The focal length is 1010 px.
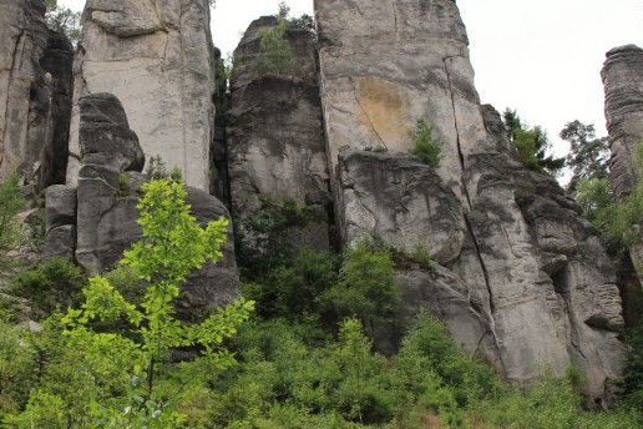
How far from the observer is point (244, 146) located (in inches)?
1487

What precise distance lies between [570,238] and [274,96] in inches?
485

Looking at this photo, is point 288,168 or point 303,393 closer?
point 303,393

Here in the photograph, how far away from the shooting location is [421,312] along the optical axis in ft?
96.2

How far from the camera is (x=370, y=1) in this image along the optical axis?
1606 inches

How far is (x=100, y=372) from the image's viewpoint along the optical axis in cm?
1088

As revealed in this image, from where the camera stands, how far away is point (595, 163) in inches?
2041

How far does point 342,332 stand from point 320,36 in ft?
53.3

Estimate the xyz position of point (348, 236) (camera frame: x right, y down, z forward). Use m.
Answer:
(0.85, 0.70, 32.90)

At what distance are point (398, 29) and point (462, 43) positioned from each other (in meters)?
2.65

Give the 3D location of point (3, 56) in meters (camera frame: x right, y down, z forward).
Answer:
(-12.12, -5.99, 37.67)

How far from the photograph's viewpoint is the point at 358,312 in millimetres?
29114

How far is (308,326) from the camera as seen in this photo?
29.0 m

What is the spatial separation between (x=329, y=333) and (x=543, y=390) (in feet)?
19.9

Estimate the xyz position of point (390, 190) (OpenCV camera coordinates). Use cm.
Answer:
(228, -81, 3379)

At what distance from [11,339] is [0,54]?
870 inches

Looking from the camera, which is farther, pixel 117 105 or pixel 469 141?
pixel 469 141

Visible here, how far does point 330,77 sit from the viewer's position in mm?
38733

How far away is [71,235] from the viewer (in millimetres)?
26049

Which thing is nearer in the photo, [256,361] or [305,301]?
[256,361]

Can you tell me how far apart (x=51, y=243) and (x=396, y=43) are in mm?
18874

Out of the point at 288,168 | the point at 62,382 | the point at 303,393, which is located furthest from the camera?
the point at 288,168

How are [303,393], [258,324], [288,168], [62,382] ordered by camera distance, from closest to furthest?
1. [62,382]
2. [303,393]
3. [258,324]
4. [288,168]
